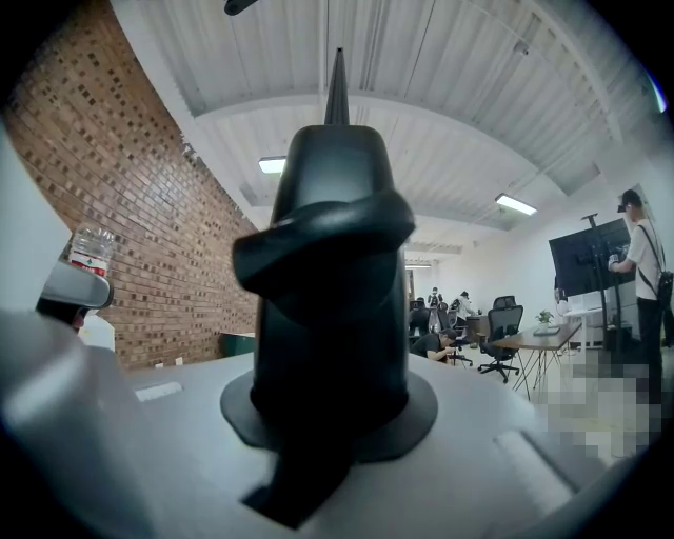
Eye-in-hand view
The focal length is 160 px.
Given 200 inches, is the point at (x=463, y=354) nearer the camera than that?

Yes

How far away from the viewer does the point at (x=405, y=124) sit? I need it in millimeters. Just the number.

1165

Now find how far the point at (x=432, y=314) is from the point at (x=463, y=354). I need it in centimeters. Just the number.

103.1

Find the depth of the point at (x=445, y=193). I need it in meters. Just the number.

2.035

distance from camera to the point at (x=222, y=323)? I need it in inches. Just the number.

61.8

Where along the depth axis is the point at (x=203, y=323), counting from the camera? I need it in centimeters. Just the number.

126.2

